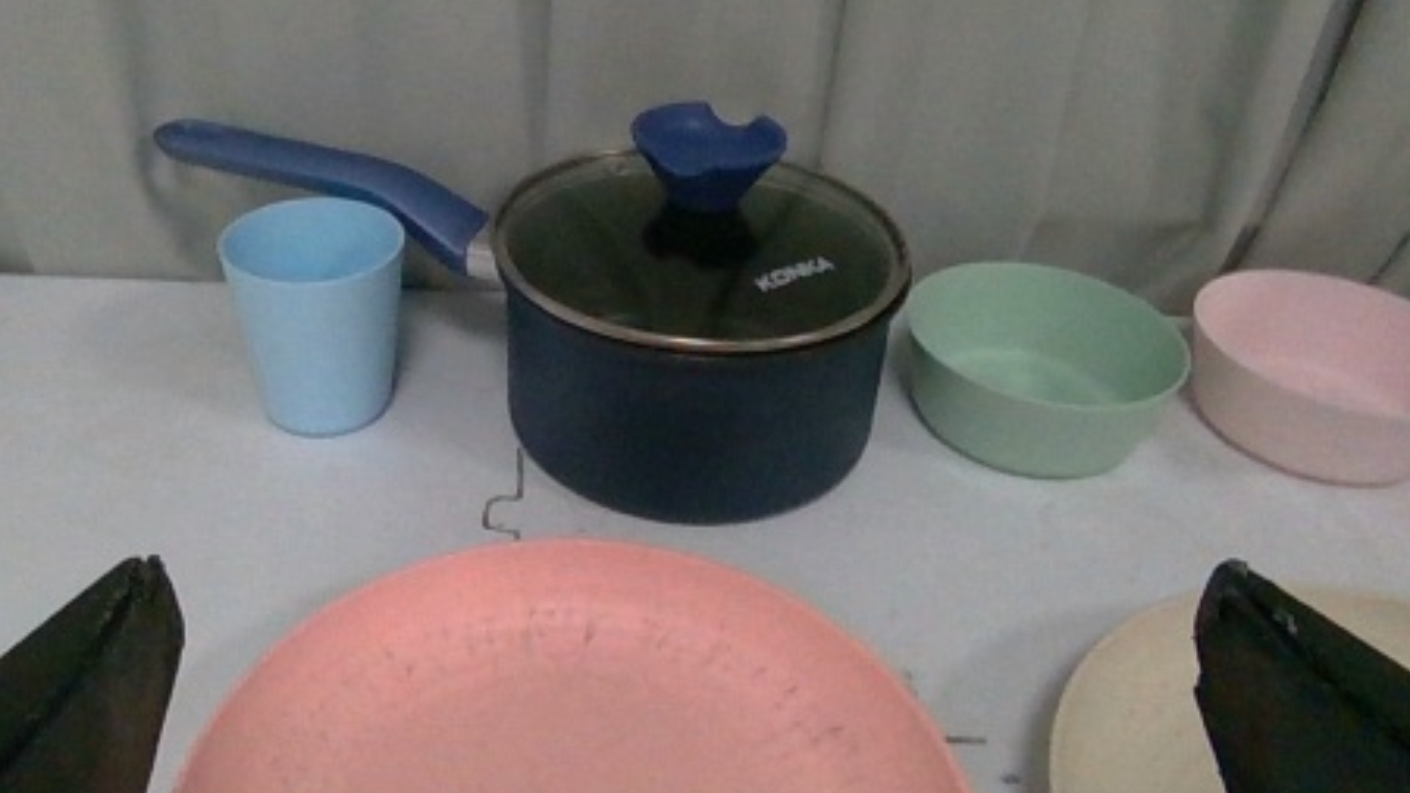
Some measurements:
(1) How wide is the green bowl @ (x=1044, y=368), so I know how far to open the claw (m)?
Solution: 0.118 m.
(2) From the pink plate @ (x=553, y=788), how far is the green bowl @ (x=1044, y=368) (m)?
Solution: 0.335 m.
